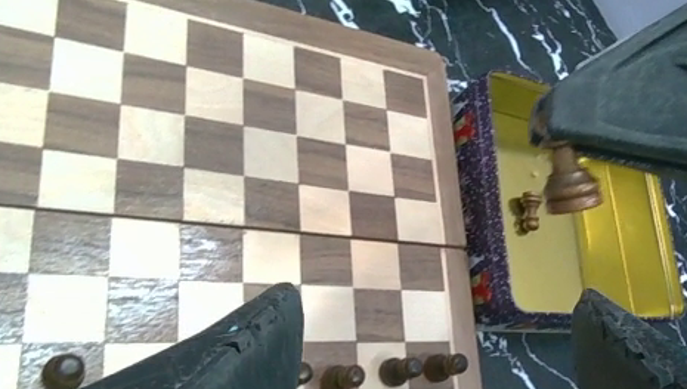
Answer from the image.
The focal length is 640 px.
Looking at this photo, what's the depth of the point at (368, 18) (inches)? Somewhere near 18.3in.
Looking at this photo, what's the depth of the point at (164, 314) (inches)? Somewhere near 12.2in.
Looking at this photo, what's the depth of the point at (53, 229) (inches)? Somewhere near 11.9in.
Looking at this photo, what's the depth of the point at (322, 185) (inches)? Somewhere near 14.6in.
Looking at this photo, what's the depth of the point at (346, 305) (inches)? Somewhere near 13.8in.
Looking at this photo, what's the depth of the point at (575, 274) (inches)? Somewhere near 18.3in.
